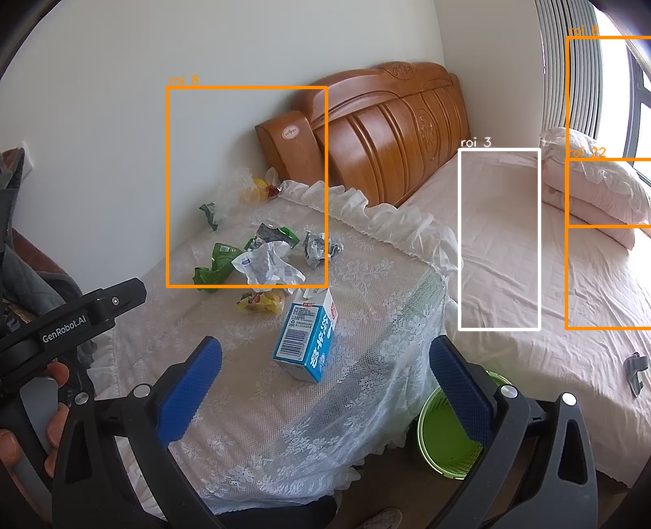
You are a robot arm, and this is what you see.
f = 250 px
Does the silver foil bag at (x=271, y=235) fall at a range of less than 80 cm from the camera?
yes
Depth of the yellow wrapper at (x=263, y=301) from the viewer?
37.2 cm
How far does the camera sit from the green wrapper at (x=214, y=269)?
46.1 cm
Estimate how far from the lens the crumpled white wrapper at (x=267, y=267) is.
37.9 cm
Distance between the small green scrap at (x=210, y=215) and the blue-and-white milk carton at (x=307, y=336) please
48.9 cm
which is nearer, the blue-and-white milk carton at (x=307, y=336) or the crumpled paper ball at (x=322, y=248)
the blue-and-white milk carton
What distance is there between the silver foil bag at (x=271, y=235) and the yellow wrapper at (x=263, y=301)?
12.3 cm
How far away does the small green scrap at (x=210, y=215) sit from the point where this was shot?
60.7 cm
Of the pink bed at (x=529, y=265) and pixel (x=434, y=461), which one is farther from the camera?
the pink bed at (x=529, y=265)
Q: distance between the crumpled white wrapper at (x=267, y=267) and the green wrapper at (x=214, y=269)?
15.3 cm
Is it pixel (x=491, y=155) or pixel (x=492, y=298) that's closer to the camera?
pixel (x=492, y=298)
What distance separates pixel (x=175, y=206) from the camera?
59.8 cm
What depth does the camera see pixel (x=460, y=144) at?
129.7 cm
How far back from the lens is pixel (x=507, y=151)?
122.5 cm
